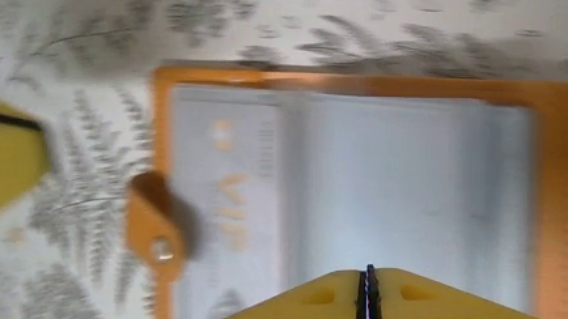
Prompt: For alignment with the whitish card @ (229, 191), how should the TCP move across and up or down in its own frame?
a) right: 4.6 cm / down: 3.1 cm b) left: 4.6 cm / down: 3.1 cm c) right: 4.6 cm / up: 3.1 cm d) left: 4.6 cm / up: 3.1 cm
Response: b

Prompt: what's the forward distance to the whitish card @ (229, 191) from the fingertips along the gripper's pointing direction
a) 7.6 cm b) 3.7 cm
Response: a

